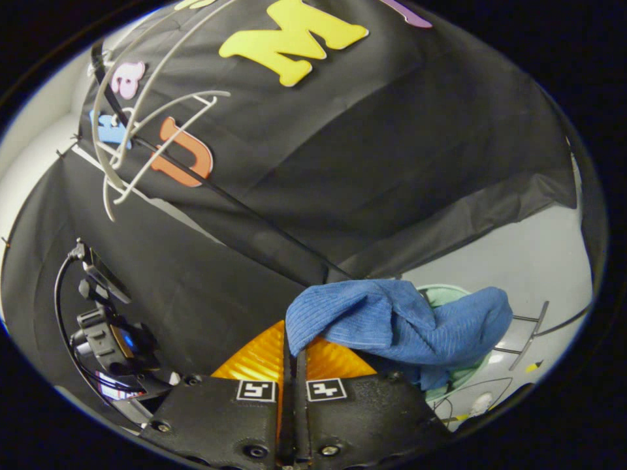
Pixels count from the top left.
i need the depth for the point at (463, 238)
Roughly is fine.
~697 millimeters
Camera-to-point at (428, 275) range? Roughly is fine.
~800 millimeters
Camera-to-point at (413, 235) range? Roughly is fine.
~834 millimeters
